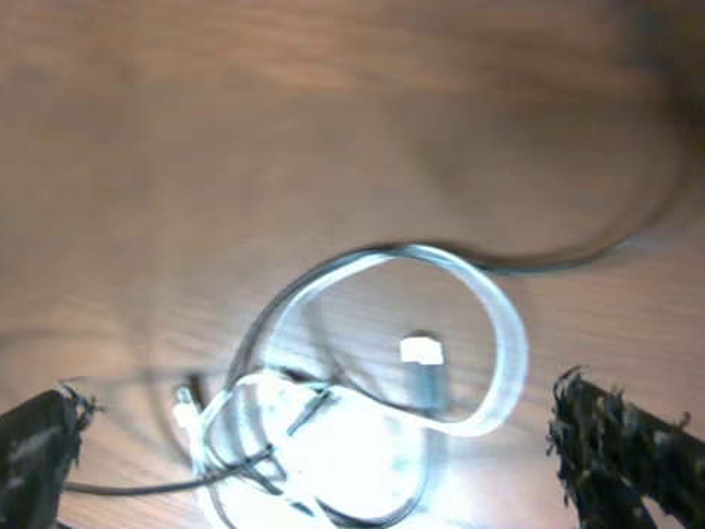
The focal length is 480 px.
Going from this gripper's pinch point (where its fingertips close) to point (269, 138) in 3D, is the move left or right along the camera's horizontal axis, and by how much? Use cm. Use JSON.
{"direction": "left", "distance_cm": 4.2}

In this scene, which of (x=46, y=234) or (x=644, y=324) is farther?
(x=46, y=234)

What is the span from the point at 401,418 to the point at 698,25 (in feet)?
0.827

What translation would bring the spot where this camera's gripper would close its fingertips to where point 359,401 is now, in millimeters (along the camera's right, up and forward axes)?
(13, -46, 187)

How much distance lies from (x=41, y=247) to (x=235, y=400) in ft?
0.594

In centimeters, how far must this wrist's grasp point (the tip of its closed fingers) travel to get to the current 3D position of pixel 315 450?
20.7

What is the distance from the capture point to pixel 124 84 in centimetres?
31.0

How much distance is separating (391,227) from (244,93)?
0.413 feet

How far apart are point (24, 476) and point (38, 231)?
30.9cm

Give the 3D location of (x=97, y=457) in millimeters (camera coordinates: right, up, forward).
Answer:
(-177, -134, 313)

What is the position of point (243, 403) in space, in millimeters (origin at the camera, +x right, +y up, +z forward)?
(-69, -87, 294)

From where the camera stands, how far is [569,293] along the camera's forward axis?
0.262 m

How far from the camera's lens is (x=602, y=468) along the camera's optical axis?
0.086 meters

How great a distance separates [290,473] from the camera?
0.948 ft

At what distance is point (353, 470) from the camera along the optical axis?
0.924 ft

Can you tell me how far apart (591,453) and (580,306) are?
18.8cm

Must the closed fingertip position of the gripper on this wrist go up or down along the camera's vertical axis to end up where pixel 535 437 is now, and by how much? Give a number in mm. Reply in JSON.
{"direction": "down", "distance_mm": 58}

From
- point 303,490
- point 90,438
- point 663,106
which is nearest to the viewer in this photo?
point 663,106

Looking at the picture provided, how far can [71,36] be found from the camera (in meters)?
0.318

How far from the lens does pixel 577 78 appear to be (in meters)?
0.262

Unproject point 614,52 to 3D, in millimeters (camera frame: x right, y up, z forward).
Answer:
(135, 110, 258)

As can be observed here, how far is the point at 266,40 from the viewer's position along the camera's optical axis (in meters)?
0.292

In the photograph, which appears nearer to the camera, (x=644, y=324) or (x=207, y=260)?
(x=644, y=324)

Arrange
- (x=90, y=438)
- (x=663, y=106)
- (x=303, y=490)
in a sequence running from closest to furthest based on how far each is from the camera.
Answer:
(x=663, y=106)
(x=303, y=490)
(x=90, y=438)

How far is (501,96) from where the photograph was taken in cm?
26.8

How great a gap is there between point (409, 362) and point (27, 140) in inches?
12.22

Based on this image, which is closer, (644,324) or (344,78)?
(644,324)
